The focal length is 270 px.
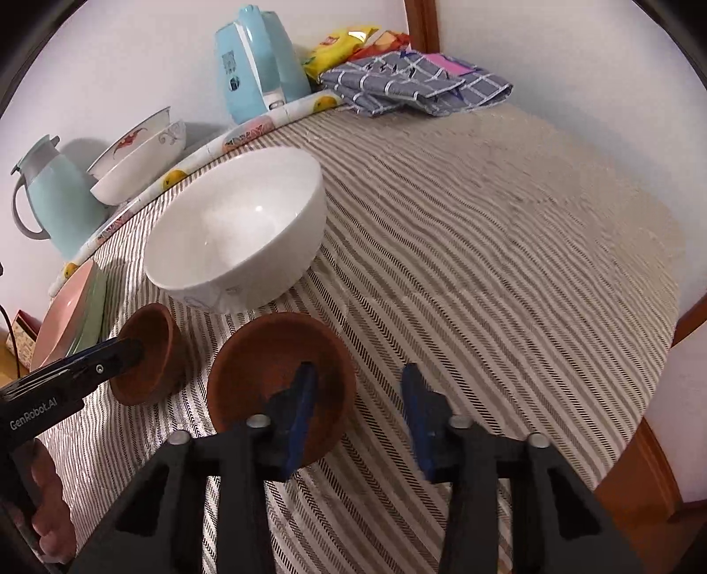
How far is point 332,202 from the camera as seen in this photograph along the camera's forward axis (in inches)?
8.35

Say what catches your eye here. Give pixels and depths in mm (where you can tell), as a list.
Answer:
- folded checked towel (416,84): 268 mm
- blue kettle (256,62)
- white bowl (239,225): 181 mm
- table (508,247): 165 mm
- pale blue jug (53,199)

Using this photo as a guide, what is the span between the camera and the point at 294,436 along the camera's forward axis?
0.075 m

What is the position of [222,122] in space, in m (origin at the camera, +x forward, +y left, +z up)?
(0.409, 0.274, 0.359)

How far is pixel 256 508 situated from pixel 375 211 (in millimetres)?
195

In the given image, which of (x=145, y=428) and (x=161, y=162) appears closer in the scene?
(x=145, y=428)

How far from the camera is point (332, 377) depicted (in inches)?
4.57

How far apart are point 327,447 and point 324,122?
381 millimetres

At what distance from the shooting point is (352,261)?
0.175m

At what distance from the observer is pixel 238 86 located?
290 millimetres

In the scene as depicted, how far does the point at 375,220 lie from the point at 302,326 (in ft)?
0.349

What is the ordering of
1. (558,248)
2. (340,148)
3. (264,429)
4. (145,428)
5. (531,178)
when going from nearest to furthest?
(264,429) < (145,428) < (558,248) < (531,178) < (340,148)

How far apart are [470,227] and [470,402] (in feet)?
0.394

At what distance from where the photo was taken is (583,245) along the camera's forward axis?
15.8cm

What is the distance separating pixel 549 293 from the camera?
143 mm

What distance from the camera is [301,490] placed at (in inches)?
4.27

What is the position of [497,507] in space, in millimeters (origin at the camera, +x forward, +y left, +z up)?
(43, -32, -47)

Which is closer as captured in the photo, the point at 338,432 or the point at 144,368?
the point at 338,432
